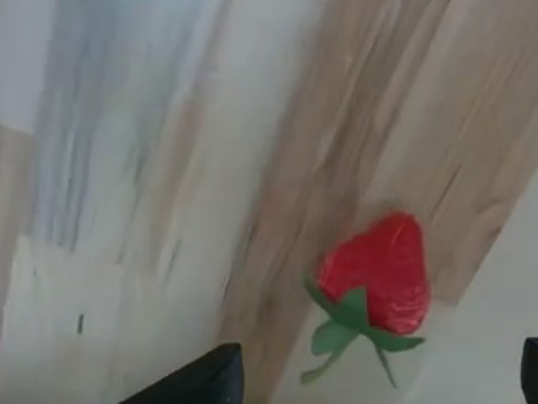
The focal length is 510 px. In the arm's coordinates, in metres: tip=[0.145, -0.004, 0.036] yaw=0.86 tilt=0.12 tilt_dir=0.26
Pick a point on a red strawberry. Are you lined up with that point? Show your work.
Red strawberry: at (375, 282)
Going straight down, the gripper lands at: (361, 304)
Gap right in the image ~ 0.004 m
Gap up in the image ~ 0.006 m
Image right, in the arm's axes = (cos(yaw), sin(yaw)) = (cos(0.86), sin(0.86)) = (0.652, 0.758)
Image up, in the arm's axes = (-sin(yaw), cos(yaw)) = (-0.758, 0.652)
Move = gap right * image right + gap up * image up = 0.004 * (0.652, 0.758) + 0.006 * (-0.758, 0.652) = (-0.002, 0.007) m
New position = tip + move = (0.145, -0.004) + (-0.002, 0.007) = (0.143, 0.003) m
Distance to move = sqrt((-0.002)**2 + 0.007**2) = 0.007 m
Lined up (within 0.02 m)? 0.007 < 0.02, so yes
